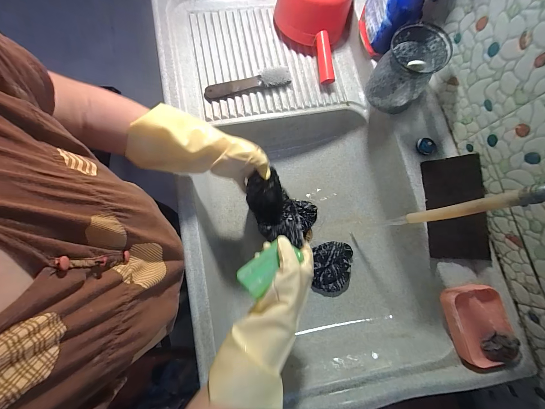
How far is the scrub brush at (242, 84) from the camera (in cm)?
57.2
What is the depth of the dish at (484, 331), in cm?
41.4
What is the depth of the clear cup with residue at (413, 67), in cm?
45.6
